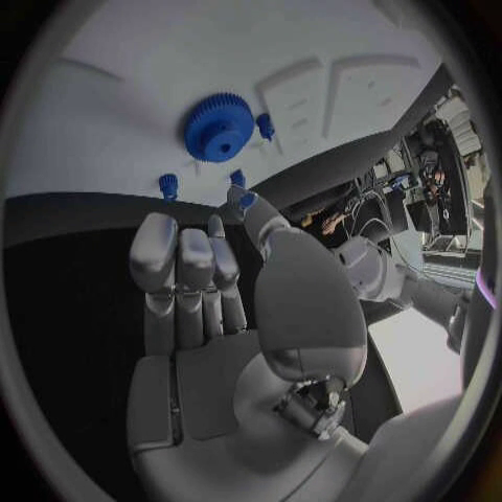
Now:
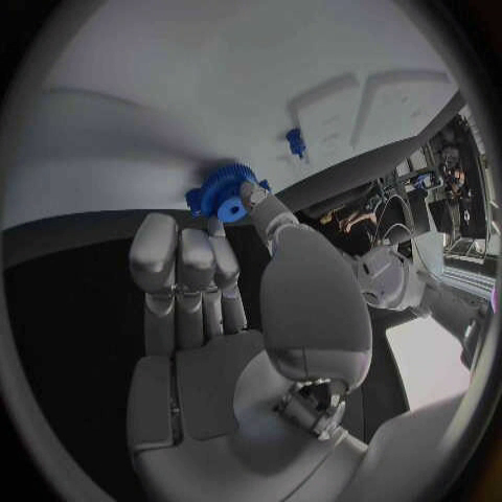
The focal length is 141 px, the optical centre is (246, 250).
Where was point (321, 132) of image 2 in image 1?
[290, 117]
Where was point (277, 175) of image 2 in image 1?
[251, 164]
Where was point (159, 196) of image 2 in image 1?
[136, 178]
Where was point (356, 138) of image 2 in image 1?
[326, 127]
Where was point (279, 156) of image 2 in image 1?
[252, 143]
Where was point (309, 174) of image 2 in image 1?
[283, 165]
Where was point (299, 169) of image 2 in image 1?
[273, 160]
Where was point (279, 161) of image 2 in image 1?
[252, 149]
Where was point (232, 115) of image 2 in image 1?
[204, 97]
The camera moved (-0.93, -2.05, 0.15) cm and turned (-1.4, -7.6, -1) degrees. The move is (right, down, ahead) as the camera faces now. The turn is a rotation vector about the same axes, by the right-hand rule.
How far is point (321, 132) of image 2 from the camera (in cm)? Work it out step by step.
Match in image 1: (290, 117)
Lens distortion: too large to triangulate
Estimated depth ≈ 10.0 cm
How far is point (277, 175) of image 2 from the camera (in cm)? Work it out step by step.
Match in image 1: (251, 164)
Lens distortion: too large to triangulate
Estimated depth ≈ 18.6 cm
